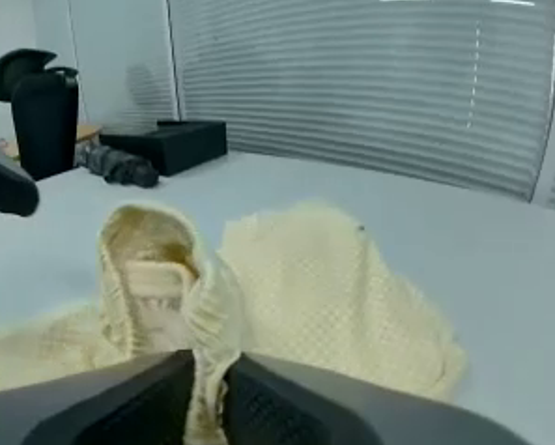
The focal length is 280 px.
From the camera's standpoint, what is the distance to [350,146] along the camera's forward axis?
0.65 m

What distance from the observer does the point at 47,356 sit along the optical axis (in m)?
0.14

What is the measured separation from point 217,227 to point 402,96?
46.6 centimetres

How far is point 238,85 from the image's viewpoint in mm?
749

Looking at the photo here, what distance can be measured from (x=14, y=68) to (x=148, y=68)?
51.1 cm

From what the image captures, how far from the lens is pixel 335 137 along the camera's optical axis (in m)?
0.66

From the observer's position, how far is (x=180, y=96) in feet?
2.95

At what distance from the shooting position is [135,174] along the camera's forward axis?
1.484 ft

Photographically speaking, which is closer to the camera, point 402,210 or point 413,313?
point 413,313

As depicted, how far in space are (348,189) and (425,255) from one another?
18.6 centimetres

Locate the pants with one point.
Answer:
[337,273]

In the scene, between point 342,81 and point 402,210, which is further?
point 342,81

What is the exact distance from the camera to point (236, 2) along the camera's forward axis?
0.64 m

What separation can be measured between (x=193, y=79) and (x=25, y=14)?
2.29 m

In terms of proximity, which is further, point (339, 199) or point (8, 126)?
point (8, 126)

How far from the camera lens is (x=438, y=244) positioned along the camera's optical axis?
321mm

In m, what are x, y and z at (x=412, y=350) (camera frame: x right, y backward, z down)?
(0.087, -0.171, 0.081)

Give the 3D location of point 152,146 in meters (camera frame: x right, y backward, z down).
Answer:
(-0.230, -0.480, -0.142)
